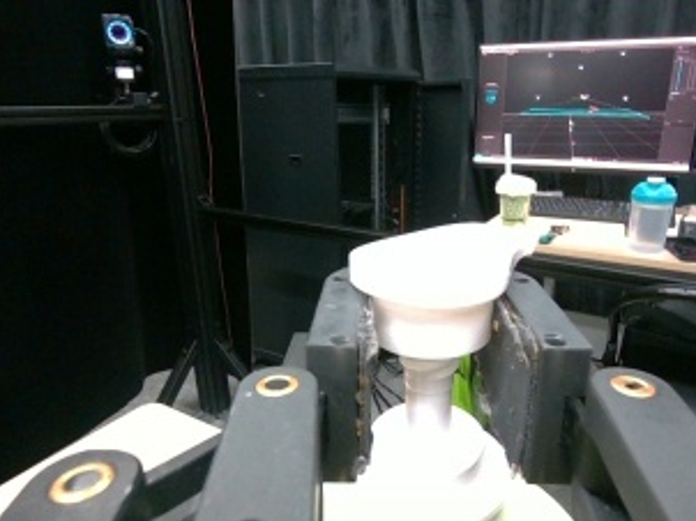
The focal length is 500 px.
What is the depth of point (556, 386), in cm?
7.6
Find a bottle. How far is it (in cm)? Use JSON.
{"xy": [655, 194], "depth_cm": 104.7}
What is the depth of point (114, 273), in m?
1.519
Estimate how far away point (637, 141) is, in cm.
136.5
